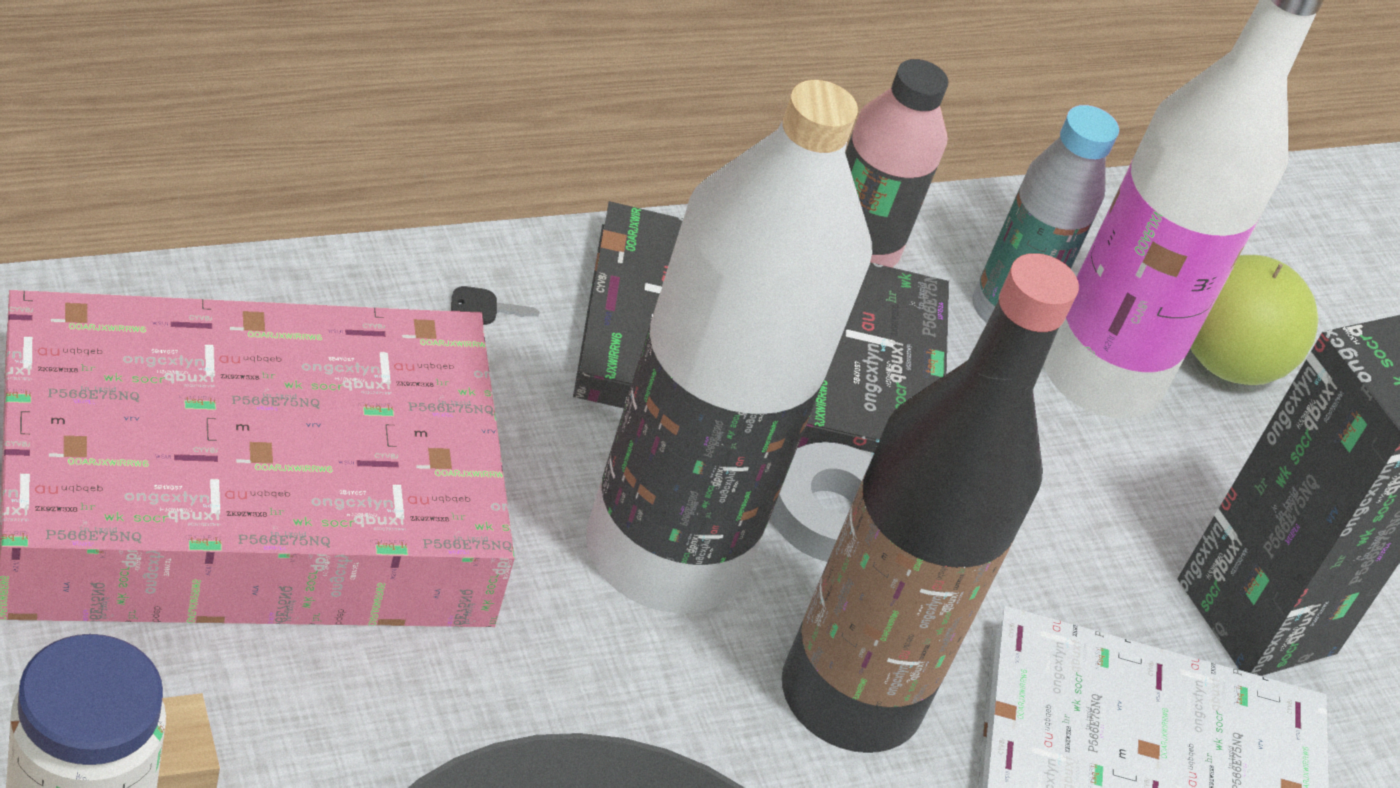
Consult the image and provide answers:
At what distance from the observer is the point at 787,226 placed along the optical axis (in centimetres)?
113.9

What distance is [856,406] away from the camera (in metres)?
1.418

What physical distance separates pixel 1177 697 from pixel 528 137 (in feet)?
4.437

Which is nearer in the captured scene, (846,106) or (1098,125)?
(846,106)

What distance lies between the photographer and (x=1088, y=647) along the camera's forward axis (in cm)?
133.8

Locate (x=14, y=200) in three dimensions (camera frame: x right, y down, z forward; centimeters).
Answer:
(-62.2, -17.5, 232.9)

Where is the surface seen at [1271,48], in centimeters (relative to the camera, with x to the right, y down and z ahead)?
(29.3, -17.7, 131.8)

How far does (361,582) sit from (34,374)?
0.622 ft

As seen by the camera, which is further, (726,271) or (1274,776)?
(1274,776)

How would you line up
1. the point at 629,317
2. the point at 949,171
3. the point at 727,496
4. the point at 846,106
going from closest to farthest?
the point at 846,106 < the point at 727,496 < the point at 629,317 < the point at 949,171

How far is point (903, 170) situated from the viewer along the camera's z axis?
57.65 inches

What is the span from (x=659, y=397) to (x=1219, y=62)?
365 millimetres

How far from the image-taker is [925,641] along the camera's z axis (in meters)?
1.218

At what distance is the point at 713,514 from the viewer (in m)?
1.259

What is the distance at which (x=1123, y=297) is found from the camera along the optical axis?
1.428 metres

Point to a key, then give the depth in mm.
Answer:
(485, 304), 1428 mm

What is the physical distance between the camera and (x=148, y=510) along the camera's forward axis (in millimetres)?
1209

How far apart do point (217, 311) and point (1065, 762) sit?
0.484 meters
